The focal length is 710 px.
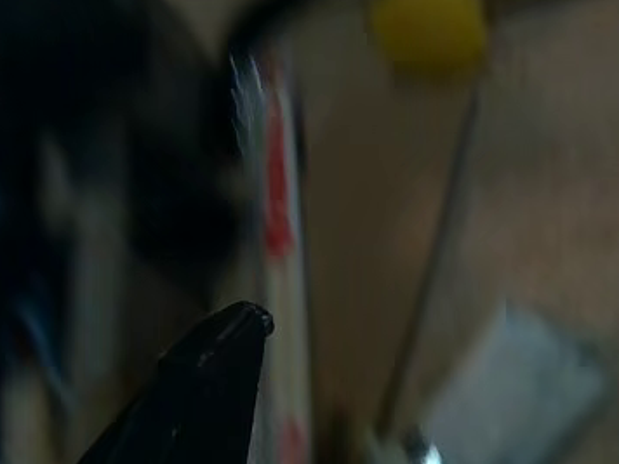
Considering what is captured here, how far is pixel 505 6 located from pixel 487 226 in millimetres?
68

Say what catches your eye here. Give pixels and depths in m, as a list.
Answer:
- small yellow ball (430,16): 0.180 m
- crumpled white scrap (473,463): 0.133 m

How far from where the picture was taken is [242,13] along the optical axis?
23.1 cm

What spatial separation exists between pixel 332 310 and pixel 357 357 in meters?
0.014

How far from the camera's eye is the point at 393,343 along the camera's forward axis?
158 mm

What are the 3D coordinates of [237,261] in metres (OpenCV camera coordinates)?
(-0.018, 0.008, 0.190)

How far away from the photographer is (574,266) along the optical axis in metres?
0.149

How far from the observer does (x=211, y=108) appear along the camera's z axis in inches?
8.35

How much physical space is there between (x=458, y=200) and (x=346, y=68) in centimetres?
5.8

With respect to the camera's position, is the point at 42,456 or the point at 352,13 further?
the point at 352,13

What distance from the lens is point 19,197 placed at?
156mm

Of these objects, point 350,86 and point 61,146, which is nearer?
point 61,146

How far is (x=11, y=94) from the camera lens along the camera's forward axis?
0.146 metres

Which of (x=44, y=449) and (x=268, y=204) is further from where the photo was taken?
(x=268, y=204)

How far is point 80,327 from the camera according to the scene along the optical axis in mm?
142

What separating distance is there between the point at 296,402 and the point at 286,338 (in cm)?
1.6

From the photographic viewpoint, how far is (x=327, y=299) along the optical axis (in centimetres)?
17.0

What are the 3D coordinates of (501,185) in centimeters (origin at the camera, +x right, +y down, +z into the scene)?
(4.7, -1.1, 16.8)
